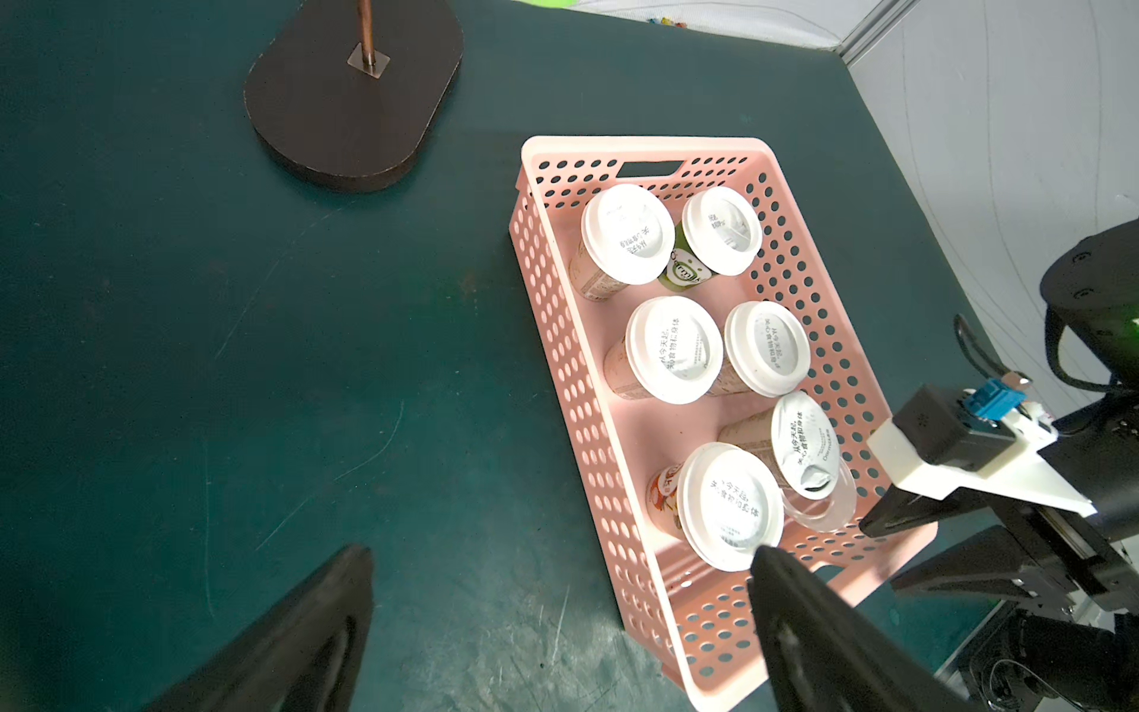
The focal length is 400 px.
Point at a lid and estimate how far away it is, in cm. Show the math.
Position in the image: (718, 216)
Opposite edges: (700, 192), (746, 268)
Apparent size = √((746 − 700)² + (268 − 192)²) = 89 px
Physical size ≈ 6.8 cm
Distance = focal length × physical size ÷ apparent size = 400 × 6.8 ÷ 89 = 30.6 cm
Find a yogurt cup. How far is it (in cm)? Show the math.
Position in the image: (666, 359)
Opposite edges: (625, 329), (712, 383)
Apparent size = √((712 − 625)² + (383 − 329)²) = 102 px
Physical size ≈ 6.8 cm
Distance = focal length × physical size ÷ apparent size = 400 × 6.8 ÷ 102 = 26.7 cm
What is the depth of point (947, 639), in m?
0.38
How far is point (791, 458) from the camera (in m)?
0.28
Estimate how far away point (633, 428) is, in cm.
32.5
